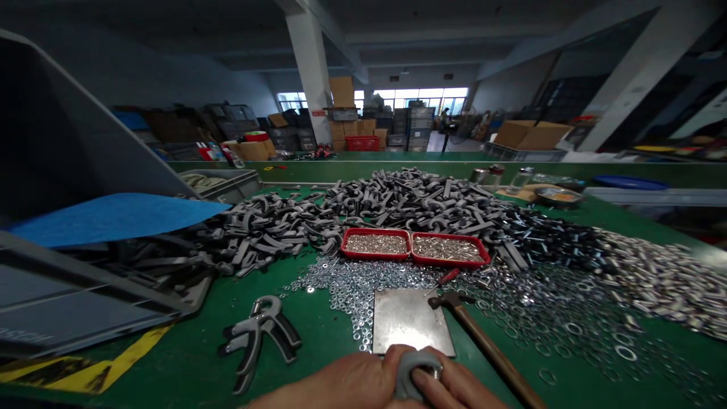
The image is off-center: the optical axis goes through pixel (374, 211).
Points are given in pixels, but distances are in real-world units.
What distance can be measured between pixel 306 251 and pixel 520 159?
6.292 feet

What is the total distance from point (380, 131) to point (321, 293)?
4513 millimetres

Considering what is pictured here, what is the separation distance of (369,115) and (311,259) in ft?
27.340

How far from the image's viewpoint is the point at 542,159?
1537 mm

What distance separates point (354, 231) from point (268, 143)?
69.75 inches

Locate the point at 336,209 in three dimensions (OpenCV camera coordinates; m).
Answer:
(-0.163, -0.012, 0.754)

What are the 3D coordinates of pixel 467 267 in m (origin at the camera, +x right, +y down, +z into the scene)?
(0.256, 0.205, 0.485)

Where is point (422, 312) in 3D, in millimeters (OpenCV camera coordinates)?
(104, 292, 382)

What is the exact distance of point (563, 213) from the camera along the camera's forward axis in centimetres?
77.9

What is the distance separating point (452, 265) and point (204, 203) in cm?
74.8

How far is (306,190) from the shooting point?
1.021 metres

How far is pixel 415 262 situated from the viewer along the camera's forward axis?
50.2 centimetres

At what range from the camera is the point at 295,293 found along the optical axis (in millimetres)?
443

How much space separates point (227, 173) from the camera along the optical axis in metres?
1.043

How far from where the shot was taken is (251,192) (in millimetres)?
1018

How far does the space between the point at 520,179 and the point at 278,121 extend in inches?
199.54

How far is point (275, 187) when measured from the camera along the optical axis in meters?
1.033

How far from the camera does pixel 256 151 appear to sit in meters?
1.603
